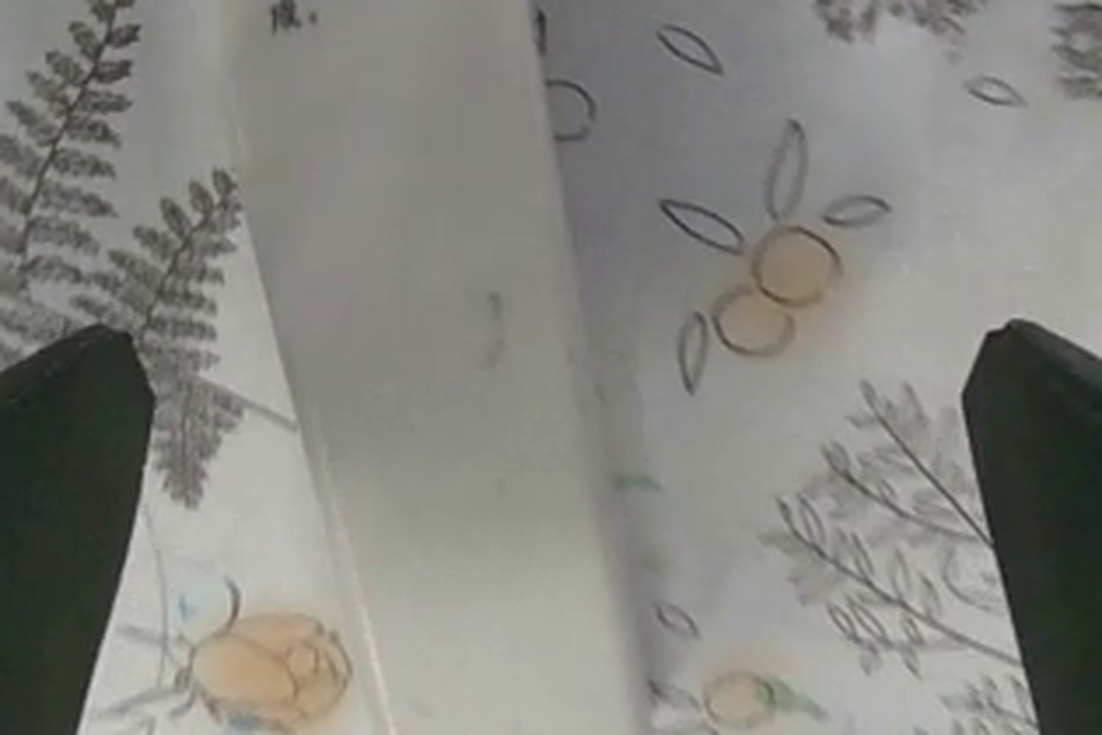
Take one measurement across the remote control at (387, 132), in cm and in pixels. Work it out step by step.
Real size ≈ 2.8 cm
Edge pixels: (234, 160), (548, 104)
Apparent size = √((548 − 234)² + (160 − 104)²) = 319 px
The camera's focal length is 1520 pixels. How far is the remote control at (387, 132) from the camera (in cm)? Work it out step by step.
Distance = focal length × real size / apparent size = 1520 × 2.8 / 319 = 13.3 cm
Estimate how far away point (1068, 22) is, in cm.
15.9
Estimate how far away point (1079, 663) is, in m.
0.121
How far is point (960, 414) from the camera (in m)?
0.174
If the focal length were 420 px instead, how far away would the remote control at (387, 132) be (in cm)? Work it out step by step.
Distance = focal length × real size / apparent size = 420 × 2.8 / 319 = 3.7 cm
